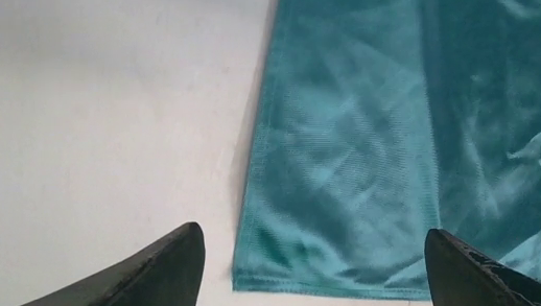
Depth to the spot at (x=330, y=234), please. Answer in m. 0.247
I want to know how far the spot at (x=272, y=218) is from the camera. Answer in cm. 23.7
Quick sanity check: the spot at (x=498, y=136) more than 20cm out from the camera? Yep.
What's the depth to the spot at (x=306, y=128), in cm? 22.5
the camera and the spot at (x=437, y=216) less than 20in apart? Yep.
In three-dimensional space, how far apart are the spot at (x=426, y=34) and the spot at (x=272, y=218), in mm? 122
